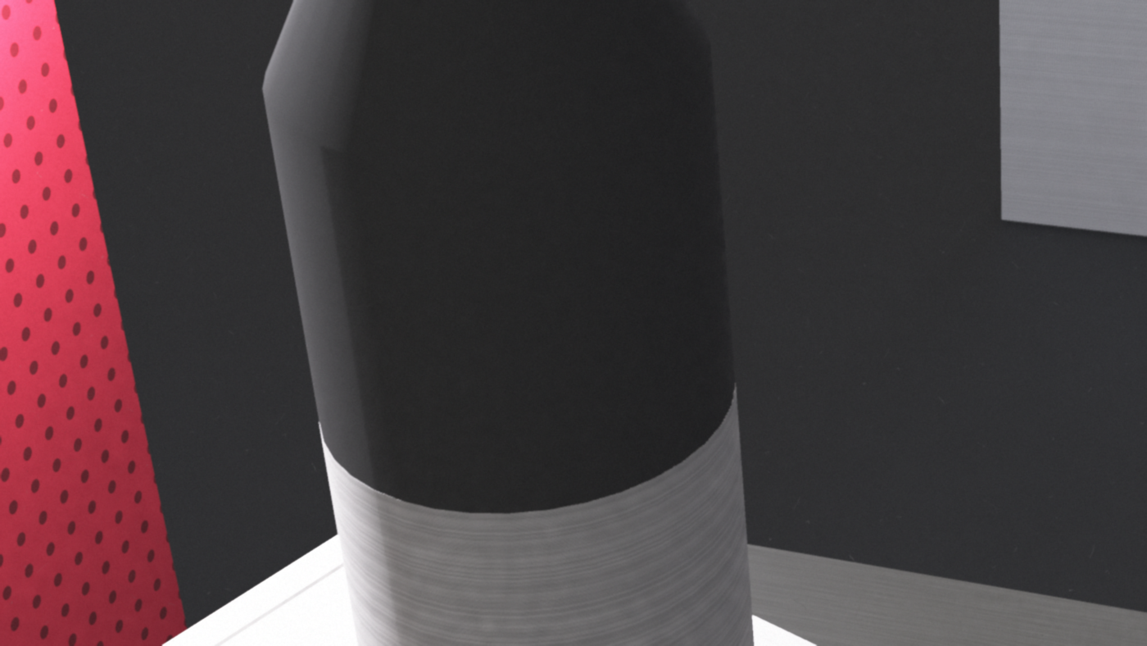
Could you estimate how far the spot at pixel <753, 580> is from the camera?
~56.4 inches.
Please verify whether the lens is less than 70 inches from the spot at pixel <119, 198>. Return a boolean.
False
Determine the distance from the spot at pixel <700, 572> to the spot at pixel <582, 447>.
~1.9 inches.
